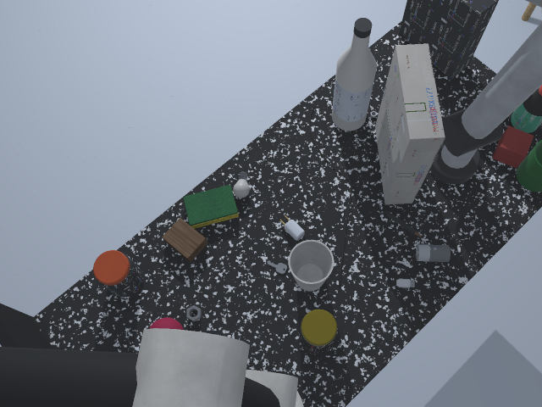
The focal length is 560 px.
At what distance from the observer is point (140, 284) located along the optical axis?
109.5cm

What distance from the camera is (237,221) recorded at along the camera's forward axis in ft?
3.777

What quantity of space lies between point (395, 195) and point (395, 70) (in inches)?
10.12

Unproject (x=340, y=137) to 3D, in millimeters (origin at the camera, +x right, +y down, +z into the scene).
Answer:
(151, -143, 1212)

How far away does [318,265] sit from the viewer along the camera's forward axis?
110.1cm

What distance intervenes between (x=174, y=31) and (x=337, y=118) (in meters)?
1.226

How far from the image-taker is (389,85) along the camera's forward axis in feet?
3.366

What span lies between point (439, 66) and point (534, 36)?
0.537 metres

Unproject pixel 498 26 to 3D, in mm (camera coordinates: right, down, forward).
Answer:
(884, -687, 2138)

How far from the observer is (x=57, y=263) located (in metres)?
1.865

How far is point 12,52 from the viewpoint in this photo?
7.185 feet

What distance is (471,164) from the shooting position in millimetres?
1136

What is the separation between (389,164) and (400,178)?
0.171 ft

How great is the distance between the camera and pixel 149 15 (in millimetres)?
2228

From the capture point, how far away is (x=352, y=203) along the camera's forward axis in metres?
1.154

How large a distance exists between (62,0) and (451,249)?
1897 millimetres

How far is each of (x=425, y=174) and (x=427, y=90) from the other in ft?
0.545

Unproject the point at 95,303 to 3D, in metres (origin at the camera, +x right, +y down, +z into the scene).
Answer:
(-0.340, 0.193, 1.103)
